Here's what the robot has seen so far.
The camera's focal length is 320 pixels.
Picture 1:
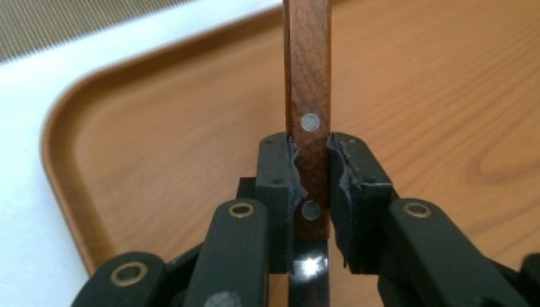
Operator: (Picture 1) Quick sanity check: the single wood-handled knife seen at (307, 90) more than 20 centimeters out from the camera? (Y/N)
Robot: N
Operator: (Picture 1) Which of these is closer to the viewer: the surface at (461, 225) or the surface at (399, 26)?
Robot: the surface at (461, 225)
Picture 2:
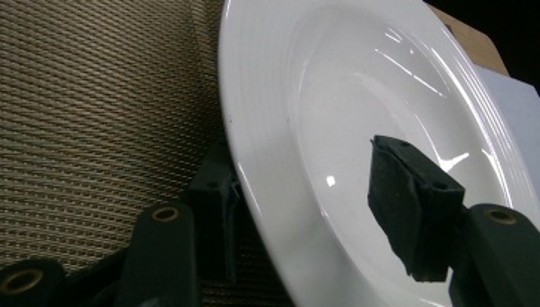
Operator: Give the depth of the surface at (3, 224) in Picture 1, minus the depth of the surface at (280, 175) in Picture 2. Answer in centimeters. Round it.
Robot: 5 centimeters
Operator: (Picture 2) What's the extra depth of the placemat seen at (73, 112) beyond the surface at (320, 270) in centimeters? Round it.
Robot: 2 centimeters
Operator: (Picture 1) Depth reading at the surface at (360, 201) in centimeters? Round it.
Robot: 8 centimeters
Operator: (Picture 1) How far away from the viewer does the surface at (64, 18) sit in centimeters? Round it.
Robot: 16 centimeters
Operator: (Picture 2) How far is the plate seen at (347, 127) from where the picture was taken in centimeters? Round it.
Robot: 16 centimeters
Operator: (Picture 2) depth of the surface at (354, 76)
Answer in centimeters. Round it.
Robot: 17 centimeters
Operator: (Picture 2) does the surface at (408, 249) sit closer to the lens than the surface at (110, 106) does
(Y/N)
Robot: Y
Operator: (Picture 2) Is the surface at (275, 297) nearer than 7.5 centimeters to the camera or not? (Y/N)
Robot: N
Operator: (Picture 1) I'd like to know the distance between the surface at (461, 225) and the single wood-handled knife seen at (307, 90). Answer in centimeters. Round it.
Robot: 11 centimeters
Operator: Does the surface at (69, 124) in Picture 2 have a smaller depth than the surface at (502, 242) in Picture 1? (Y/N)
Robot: Y
